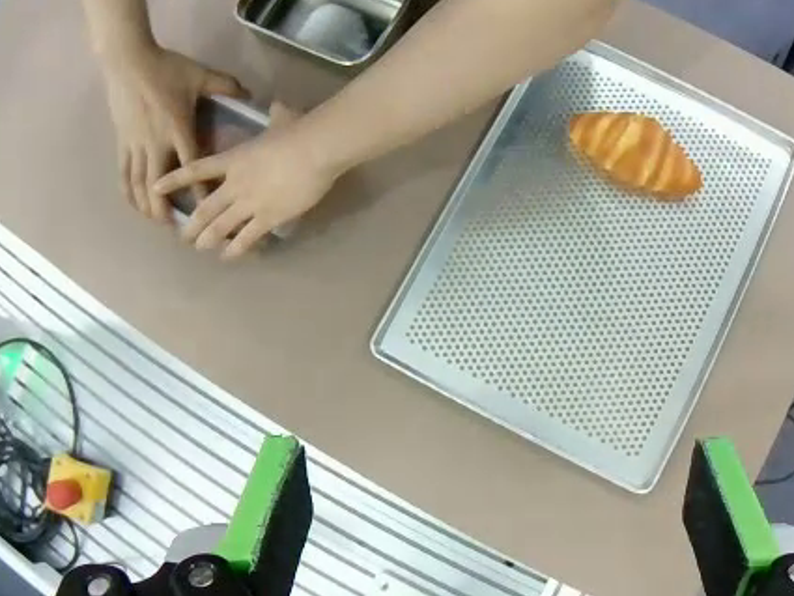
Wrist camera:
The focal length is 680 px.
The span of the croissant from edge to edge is 7.3 cm.
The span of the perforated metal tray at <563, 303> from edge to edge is 30.7 cm.
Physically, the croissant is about 12.9 cm in length.
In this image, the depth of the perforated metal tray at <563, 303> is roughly 66.1 cm.
